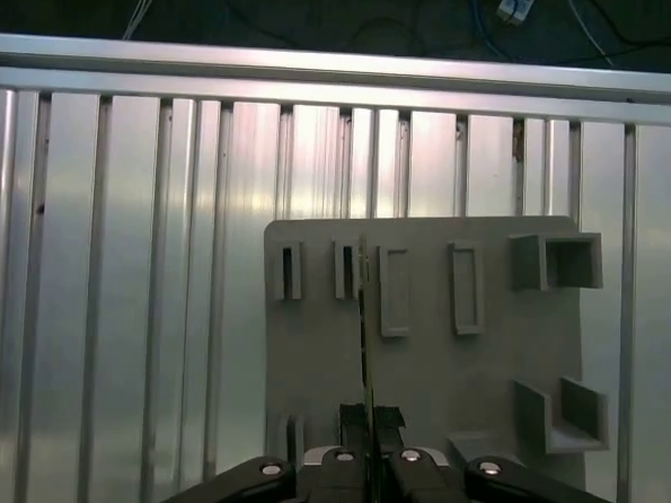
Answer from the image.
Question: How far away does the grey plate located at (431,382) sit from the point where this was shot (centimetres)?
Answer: 28.6 cm

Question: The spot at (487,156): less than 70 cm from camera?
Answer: Yep

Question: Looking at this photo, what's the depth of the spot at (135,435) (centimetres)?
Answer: 28.6 cm

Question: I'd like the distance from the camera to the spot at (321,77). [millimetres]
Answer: 303 mm

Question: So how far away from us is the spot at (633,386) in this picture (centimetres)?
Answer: 29.9 cm

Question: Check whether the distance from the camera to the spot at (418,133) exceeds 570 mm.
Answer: Nope

